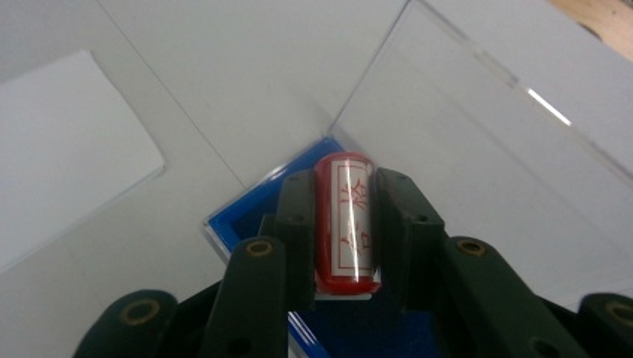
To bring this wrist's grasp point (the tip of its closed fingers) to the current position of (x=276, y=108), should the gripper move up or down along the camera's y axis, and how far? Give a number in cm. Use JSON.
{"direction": "up", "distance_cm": 5.2}

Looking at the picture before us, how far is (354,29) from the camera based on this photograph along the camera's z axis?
0.800ft

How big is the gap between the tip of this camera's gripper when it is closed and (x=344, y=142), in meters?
0.098

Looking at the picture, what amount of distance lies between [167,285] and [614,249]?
0.258m

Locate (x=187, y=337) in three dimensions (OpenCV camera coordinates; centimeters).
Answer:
(-2.5, 3.1, 6.2)

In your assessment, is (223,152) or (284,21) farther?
(284,21)

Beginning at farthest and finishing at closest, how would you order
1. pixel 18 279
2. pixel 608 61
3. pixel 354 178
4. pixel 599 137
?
pixel 608 61, pixel 599 137, pixel 18 279, pixel 354 178

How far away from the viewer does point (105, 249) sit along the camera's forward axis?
0.169m

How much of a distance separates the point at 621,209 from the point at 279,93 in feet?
0.763

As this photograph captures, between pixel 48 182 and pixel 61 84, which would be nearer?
pixel 48 182

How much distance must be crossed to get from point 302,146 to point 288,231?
0.430 feet

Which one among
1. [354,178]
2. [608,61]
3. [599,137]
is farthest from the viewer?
[608,61]

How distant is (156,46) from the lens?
221 mm

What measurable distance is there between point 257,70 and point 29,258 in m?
0.166

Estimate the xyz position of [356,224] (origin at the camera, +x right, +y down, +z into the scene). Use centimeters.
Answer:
(1.1, 1.3, 8.8)

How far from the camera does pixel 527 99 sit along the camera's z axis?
0.233 metres

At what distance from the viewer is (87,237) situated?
170 mm

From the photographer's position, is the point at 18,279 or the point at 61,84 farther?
the point at 61,84

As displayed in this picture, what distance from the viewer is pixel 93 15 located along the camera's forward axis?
227mm

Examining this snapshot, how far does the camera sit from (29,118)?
0.629 feet

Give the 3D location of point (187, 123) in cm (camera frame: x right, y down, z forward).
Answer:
(-8.0, -3.4, 20.1)

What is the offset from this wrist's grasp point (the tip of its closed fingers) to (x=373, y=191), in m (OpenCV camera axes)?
(0.008, -0.003, -0.017)

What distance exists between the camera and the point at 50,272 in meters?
0.162

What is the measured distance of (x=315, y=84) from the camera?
8.70 inches

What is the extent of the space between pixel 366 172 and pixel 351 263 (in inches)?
1.06

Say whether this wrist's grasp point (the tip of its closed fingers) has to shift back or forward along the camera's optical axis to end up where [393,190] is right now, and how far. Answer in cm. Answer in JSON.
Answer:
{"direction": "back", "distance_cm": 2.4}

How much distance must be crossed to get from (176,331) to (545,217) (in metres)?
0.218
